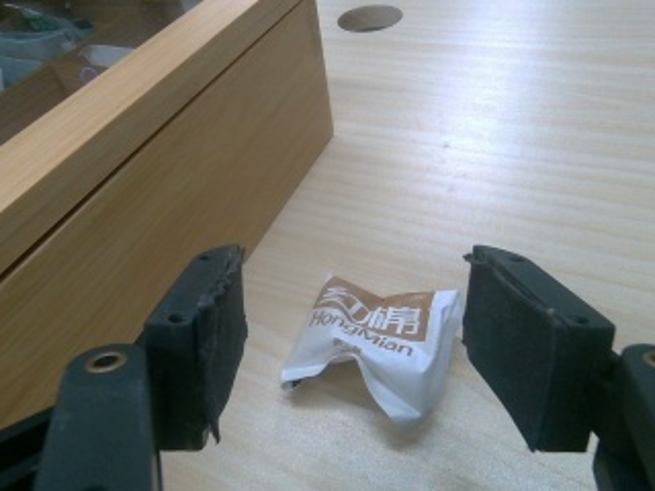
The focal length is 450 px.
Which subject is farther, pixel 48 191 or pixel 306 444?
pixel 306 444

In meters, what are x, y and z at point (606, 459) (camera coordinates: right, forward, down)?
(0.041, 0.067, 0.032)

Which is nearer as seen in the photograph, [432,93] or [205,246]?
[205,246]

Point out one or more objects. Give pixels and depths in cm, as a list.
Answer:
- table (576,154): 21.3 cm
- wooden box (117,193): 12.1 cm
- small brown-and-white sachet (377,342): 13.8 cm

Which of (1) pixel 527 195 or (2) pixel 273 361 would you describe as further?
(1) pixel 527 195

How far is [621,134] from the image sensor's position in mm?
219

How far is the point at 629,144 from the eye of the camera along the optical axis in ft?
0.699

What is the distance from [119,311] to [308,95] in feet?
0.422

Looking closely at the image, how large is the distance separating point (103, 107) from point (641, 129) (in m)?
0.236

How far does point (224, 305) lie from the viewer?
0.081 meters

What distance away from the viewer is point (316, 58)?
0.206m

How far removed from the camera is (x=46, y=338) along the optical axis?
111mm

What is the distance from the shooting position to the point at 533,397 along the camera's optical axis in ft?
0.248

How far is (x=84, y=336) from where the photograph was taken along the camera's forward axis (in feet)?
0.400

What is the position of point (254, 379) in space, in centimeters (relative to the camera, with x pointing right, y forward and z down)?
(-2.6, 15.6, 4.7)

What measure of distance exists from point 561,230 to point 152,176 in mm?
158

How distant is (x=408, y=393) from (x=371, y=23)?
0.297 metres

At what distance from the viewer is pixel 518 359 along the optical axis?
0.080 metres
